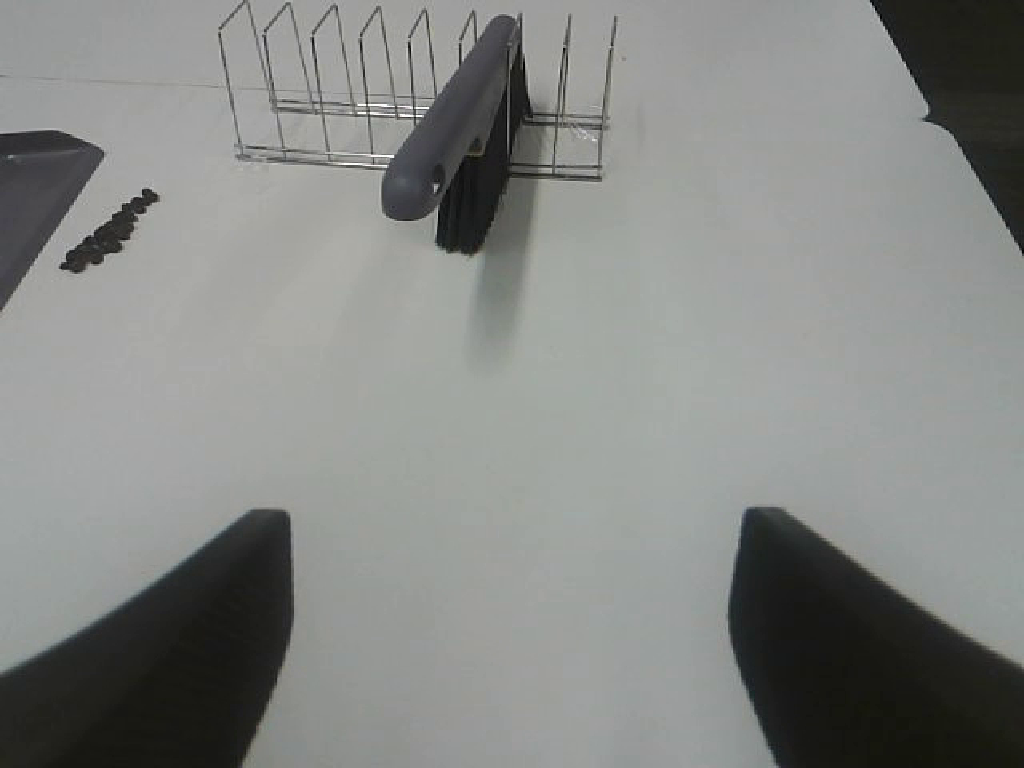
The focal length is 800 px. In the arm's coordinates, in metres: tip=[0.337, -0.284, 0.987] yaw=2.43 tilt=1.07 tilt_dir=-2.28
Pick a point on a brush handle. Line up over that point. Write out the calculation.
Brush handle: at (453, 128)
Going straight down, the gripper lands: below the picture
Error right in the picture ~ -0.027 m
Error up in the picture ~ 0.340 m
Picture right, in the arm's axes = (cos(yaw), sin(yaw)) = (cos(2.43), sin(2.43)) = (-0.757, 0.653)
Picture up, in the arm's axes = (-sin(yaw), cos(yaw)) = (-0.653, -0.757)
Move = error right * picture right + error up * picture up = -0.027 * (-0.757, 0.653) + 0.340 * (-0.653, -0.757) = (-0.202, -0.275) m
Target = tip + move = (0.337, -0.284) + (-0.202, -0.275) = (0.135, -0.559) m
Distance to move = sqrt((-0.202)**2 + (-0.275)**2) = 0.341 m
Lined up before moving (within 0.02 m)? 0.341 >= 0.02, so no
